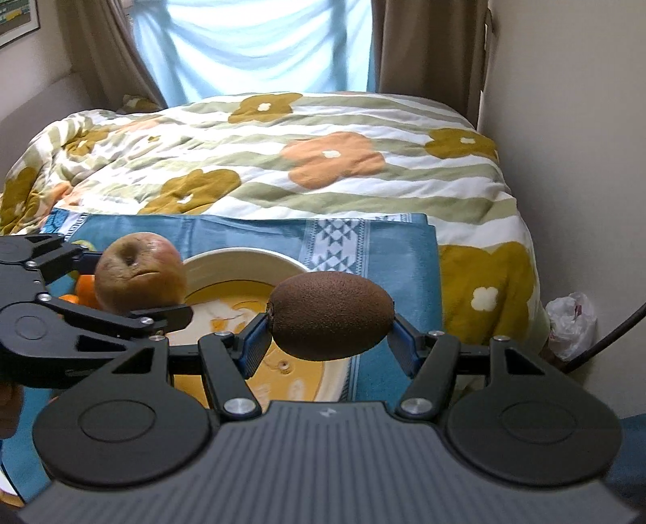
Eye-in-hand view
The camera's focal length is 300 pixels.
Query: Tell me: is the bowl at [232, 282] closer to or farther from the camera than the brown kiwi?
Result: farther
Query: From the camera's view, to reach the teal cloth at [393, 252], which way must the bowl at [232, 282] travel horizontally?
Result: right
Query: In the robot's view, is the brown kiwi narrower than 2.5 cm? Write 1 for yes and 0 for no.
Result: 0
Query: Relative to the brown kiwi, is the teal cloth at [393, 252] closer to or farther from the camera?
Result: farther
